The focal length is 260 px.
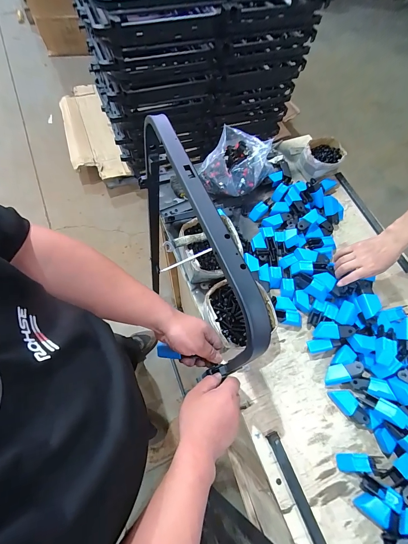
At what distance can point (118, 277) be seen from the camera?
38.9 cm

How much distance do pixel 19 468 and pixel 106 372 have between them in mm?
126

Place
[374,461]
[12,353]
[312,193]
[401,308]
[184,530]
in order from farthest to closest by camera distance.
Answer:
1. [312,193]
2. [401,308]
3. [374,461]
4. [184,530]
5. [12,353]

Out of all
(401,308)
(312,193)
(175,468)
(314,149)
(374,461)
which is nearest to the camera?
(175,468)

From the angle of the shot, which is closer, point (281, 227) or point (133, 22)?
point (281, 227)

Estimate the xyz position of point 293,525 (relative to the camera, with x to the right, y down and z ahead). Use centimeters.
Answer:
(16.5, 46.7, 48.2)

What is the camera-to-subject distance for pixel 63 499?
205mm

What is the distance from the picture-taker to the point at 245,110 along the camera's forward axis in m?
1.64

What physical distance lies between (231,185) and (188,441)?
0.64 m

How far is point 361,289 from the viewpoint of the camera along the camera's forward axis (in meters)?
0.63

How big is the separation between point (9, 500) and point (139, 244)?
153.0 cm

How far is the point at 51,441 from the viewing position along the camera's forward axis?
0.22m

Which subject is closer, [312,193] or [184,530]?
[184,530]

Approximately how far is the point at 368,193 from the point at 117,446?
2.49 metres

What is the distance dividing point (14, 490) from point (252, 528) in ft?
2.43

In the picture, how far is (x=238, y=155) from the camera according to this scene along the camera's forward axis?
0.82 meters

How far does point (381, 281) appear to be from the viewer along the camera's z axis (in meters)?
0.73

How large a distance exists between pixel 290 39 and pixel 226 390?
172.8cm

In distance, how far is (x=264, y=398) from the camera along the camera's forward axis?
578mm

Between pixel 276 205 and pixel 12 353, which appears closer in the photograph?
pixel 12 353

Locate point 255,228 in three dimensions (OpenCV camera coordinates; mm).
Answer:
(153, -130, 778)

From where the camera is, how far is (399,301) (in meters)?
0.71

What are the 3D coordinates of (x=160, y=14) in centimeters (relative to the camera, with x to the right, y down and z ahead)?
(-20.0, -116.9, 119.3)
